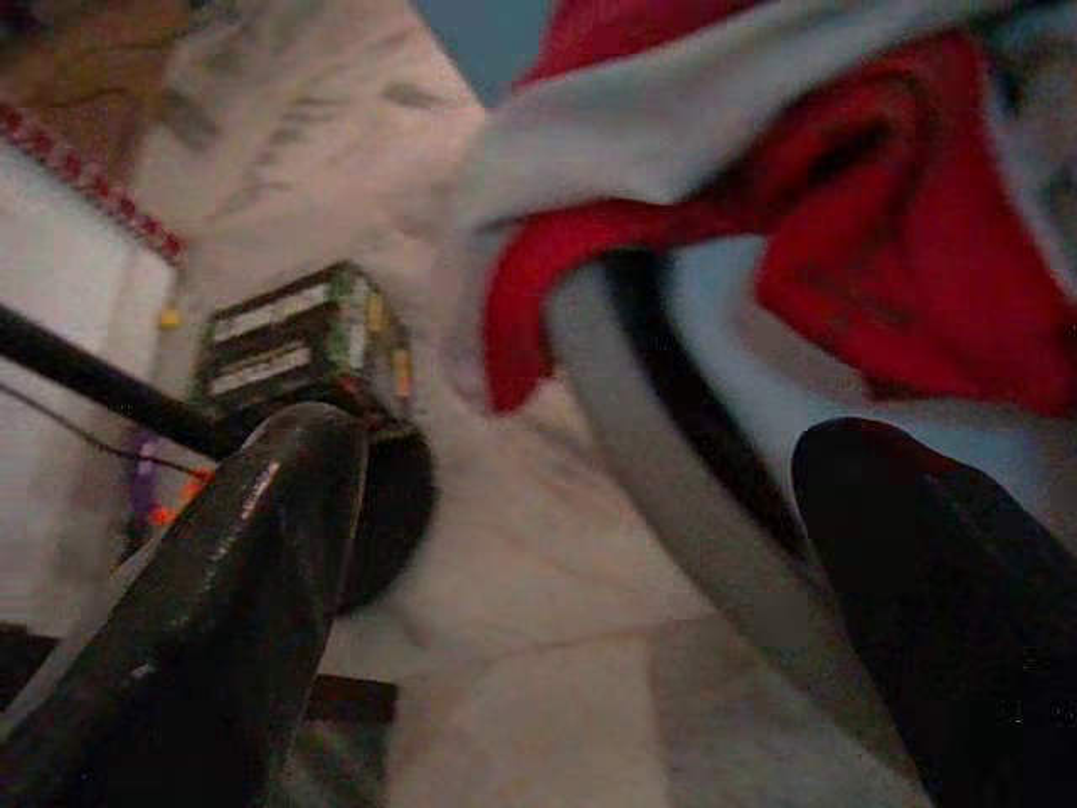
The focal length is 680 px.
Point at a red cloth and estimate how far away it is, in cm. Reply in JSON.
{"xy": [902, 261], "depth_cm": 11.3}
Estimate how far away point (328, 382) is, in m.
0.771
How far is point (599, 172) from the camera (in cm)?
14.1
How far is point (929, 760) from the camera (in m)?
0.068
